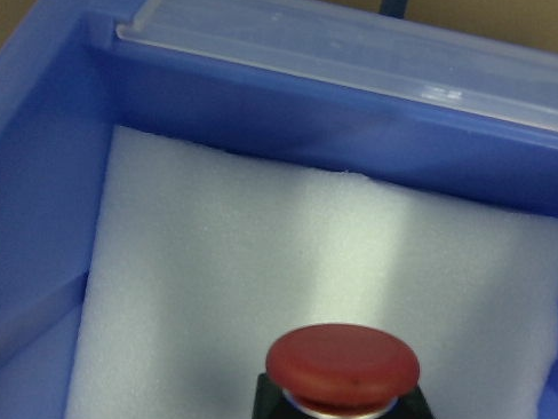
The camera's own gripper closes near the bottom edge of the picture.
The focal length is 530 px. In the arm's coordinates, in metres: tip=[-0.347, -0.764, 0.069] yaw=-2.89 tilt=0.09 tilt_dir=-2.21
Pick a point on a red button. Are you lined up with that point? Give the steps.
Red button: pixel (337, 368)
Where the gripper would land: (335, 406)
Error right in the picture ≈ -0.003 m
Error up in the picture ≈ 0.021 m
Picture right, in the arm's axes = (cos(yaw), sin(yaw)) = (cos(-2.89), sin(-2.89)) = (-0.969, -0.249)
Picture up, in the arm's axes = (-sin(yaw), cos(yaw)) = (0.249, -0.969)
Move = error right · picture right + error up · picture up = -0.003 · (-0.969, -0.249) + 0.021 · (0.249, -0.969) = (0.008, -0.020) m
Goal = tip + move = (-0.347, -0.764) + (0.008, -0.020) = (-0.339, -0.784) m
Length of the move = √(0.008² + (-0.020)²) = 0.022 m
Lined up (within 0.02 m)? 0.022 ≥ 0.02, so no
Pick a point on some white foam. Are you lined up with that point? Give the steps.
White foam: pixel (223, 252)
Where the gripper would land: (335, 406)
Error right in the picture ≈ -0.035 m
Error up in the picture ≈ 0.043 m
Picture right, in the arm's axes = (cos(yaw), sin(yaw)) = (cos(-2.89), sin(-2.89)) = (-0.969, -0.249)
Picture up, in the arm's axes = (-sin(yaw), cos(yaw)) = (0.249, -0.969)
Move = error right · picture right + error up · picture up = -0.035 · (-0.969, -0.249) + 0.043 · (0.249, -0.969) = (0.045, -0.033) m
Goal = tip + move = (-0.347, -0.764) + (0.045, -0.033) = (-0.302, -0.797) m
Length of the move = √(0.045² + (-0.033)²) = 0.056 m
Lined up (within 0.02 m)? 0.056 ≥ 0.02, so no
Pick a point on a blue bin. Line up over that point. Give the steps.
Blue bin: pixel (145, 46)
Where the gripper would land: (335, 406)
Error right in the picture ≈ -0.051 m
Error up in the picture ≈ 0.105 m
Picture right, in the arm's axes = (cos(yaw), sin(yaw)) = (cos(-2.89), sin(-2.89)) = (-0.969, -0.249)
Picture up, in the arm's axes = (-sin(yaw), cos(yaw)) = (0.249, -0.969)
Move = error right · picture right + error up · picture up = -0.051 · (-0.969, -0.249) + 0.105 · (0.249, -0.969) = (0.076, -0.089) m
Goal = tip + move = (-0.347, -0.764) + (0.076, -0.089) = (-0.271, -0.853) m
Length of the move = √(0.076² + (-0.089)²) = 0.117 m
Lined up already (within 0.02 m)? 0.117 ≥ 0.02, so no
